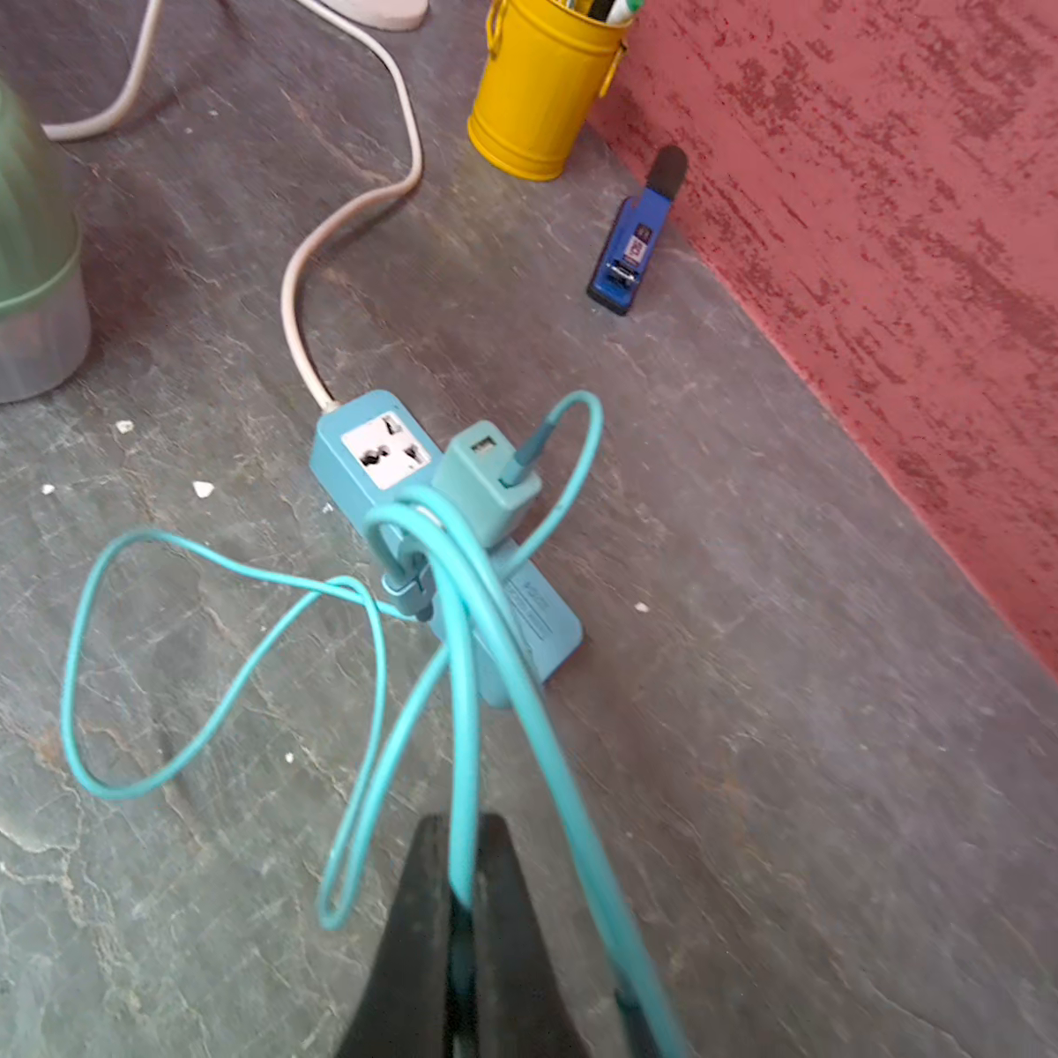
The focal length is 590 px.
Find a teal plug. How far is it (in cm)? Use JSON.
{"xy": [472, 475], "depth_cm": 25.2}
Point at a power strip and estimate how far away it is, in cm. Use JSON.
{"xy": [372, 450], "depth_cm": 29.3}
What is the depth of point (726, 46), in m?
0.50
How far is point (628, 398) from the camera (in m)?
0.42
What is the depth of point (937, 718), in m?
0.37
